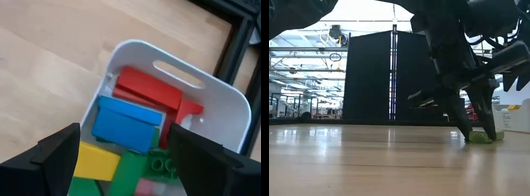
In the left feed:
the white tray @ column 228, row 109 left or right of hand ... right
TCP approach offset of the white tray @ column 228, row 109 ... 66 mm
